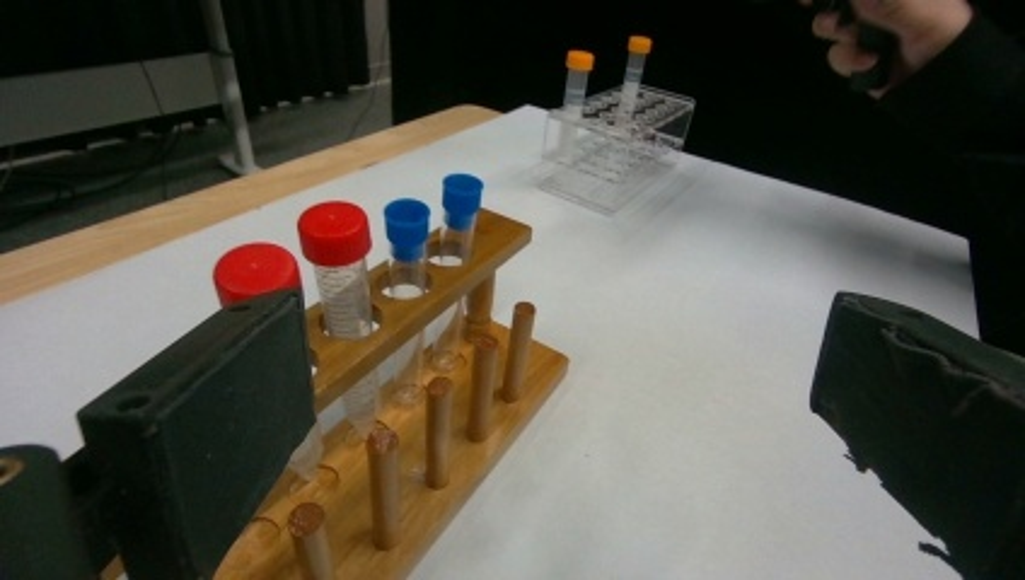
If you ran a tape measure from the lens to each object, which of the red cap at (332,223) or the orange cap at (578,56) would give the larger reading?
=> the orange cap
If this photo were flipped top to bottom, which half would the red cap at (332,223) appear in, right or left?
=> left
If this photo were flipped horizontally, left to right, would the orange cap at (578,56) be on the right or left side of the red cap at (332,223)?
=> left
